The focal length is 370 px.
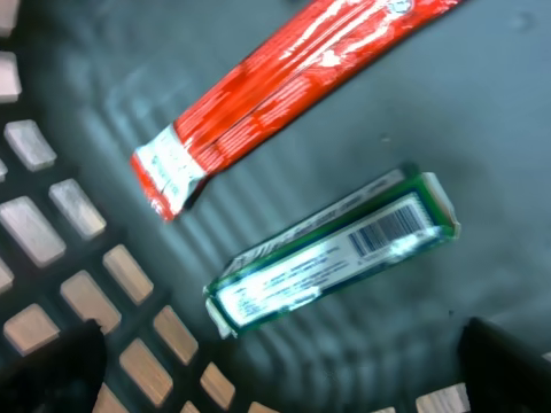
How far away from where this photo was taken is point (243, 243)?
178 mm

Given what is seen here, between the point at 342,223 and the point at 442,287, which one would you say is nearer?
the point at 342,223

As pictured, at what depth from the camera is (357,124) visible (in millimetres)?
151

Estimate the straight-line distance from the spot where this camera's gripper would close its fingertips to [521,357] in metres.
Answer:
0.053

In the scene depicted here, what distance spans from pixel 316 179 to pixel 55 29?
0.128 metres

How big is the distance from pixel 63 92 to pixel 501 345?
18.7cm

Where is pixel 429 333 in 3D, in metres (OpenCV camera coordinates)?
(0.071, 0.059, 0.169)

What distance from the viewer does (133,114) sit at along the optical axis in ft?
0.562

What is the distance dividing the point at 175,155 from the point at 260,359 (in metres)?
0.112

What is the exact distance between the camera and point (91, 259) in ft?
0.522

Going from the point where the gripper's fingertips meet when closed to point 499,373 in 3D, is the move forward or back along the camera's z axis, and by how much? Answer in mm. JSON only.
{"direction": "back", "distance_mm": 20}

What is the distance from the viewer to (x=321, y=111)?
0.152 metres

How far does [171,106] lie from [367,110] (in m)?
0.085

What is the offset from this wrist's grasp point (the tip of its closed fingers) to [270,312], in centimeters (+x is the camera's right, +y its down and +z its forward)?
(-0.3, 0.8, 5.2)

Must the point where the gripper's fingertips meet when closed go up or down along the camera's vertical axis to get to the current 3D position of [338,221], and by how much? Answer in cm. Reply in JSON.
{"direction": "up", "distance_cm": 2.9}

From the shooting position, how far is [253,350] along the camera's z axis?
19.2 centimetres

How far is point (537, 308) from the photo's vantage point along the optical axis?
15.5cm

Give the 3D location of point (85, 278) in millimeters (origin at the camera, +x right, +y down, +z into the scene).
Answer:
(-78, 29, 153)

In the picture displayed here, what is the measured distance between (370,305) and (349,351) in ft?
0.091

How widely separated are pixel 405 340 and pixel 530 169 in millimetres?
92

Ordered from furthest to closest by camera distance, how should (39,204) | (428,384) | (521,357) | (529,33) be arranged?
(428,384) > (39,204) > (529,33) > (521,357)

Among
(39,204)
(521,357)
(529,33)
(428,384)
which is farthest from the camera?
(428,384)

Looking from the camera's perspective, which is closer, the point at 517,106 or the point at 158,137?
the point at 517,106

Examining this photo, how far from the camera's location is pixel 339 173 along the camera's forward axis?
0.519 feet

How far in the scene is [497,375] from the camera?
7.6 centimetres

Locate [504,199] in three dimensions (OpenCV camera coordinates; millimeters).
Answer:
(91, -3, 146)

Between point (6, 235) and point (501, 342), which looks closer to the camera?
point (501, 342)
